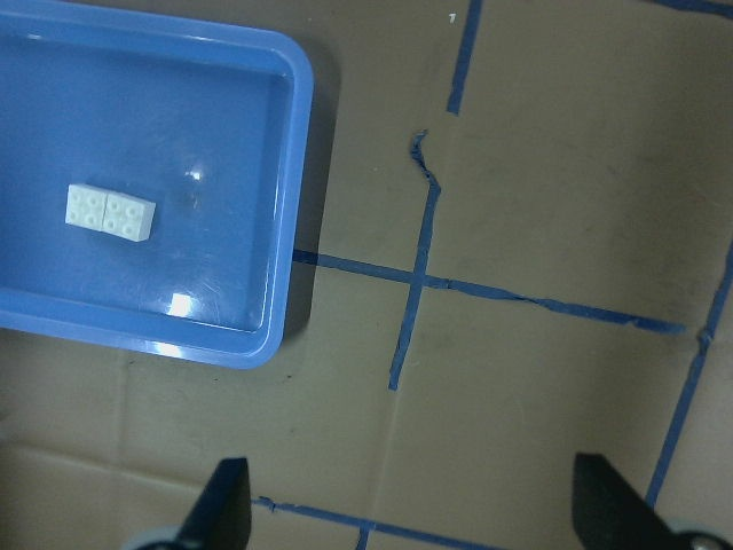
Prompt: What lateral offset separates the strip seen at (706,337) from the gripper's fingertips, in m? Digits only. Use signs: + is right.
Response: +0.259

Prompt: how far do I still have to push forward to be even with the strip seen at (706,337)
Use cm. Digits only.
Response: 26.5

